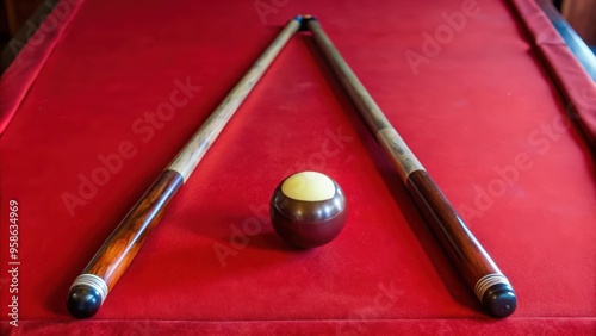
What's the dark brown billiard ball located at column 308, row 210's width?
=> 0.062 metres
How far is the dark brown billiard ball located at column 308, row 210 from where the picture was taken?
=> 0.723 metres
